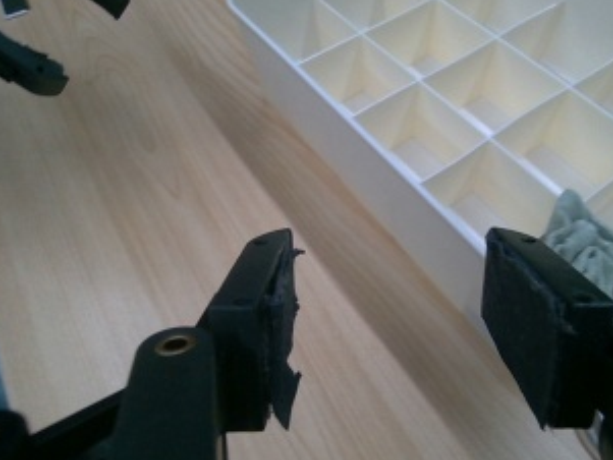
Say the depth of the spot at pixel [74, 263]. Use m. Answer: 0.28 m
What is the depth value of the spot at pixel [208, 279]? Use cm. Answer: 26 cm
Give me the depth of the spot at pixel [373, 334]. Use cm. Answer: 23 cm
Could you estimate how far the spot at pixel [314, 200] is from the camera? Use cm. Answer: 28 cm
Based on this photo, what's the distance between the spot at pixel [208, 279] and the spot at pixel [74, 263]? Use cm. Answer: 9 cm
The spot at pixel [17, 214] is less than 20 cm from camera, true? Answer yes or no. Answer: no
